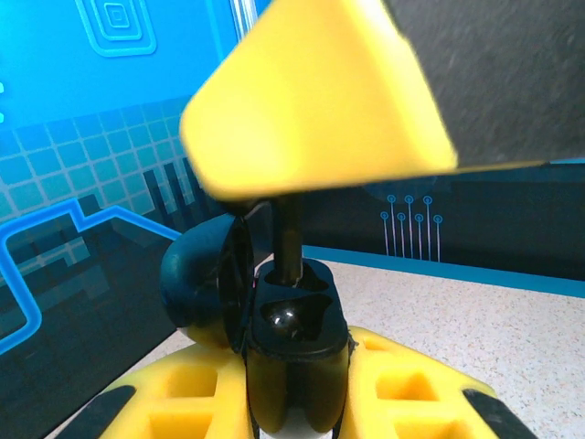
The distance between the lens and pixel (292, 272) is 78 mm.
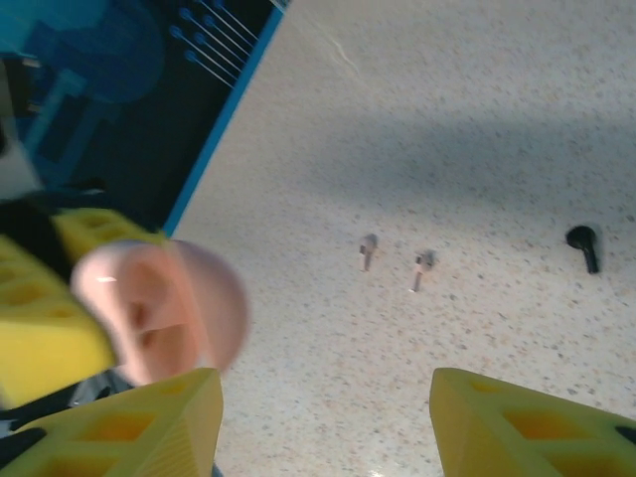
The distance between the lens and pixel (331, 267) is 398 mm.
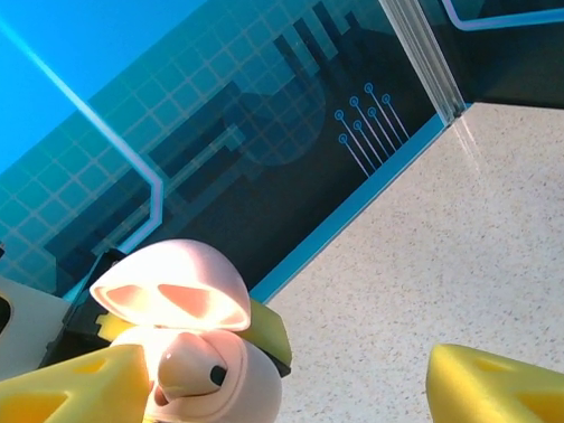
The distance between the lens and pixel (64, 226) is 641 mm.
